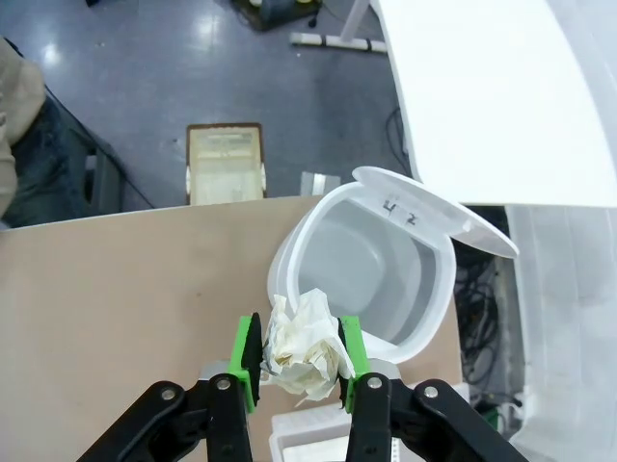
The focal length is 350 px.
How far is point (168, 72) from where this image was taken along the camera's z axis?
1.285m

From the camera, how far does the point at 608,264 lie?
0.899m

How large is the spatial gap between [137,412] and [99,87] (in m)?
1.560

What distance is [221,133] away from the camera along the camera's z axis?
1.109 meters

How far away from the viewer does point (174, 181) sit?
1.221m

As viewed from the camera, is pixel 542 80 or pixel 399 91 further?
pixel 542 80

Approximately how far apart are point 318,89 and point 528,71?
101.5cm

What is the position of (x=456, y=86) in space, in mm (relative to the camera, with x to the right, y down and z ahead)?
(236, -244, 488)

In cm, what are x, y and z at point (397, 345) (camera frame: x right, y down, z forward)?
(7.2, 8.5, 26.9)

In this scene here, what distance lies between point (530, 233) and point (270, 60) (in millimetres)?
1352

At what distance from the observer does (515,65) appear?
0.542 meters

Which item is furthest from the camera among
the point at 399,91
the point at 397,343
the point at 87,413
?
the point at 399,91

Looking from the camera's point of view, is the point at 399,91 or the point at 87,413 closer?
the point at 87,413

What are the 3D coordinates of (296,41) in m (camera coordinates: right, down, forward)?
(-0.056, -0.903, 1.429)

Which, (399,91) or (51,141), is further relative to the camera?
(51,141)

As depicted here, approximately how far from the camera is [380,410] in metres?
0.087

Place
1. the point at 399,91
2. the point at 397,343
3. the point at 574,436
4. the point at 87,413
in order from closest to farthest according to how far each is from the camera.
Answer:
the point at 397,343 → the point at 87,413 → the point at 399,91 → the point at 574,436

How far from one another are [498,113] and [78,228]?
0.632 m

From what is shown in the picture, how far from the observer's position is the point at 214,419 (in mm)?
83

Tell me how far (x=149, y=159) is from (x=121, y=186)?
15.2cm

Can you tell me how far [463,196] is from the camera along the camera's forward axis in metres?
0.453

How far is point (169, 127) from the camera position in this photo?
1.248 meters

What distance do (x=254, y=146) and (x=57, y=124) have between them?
66.9cm
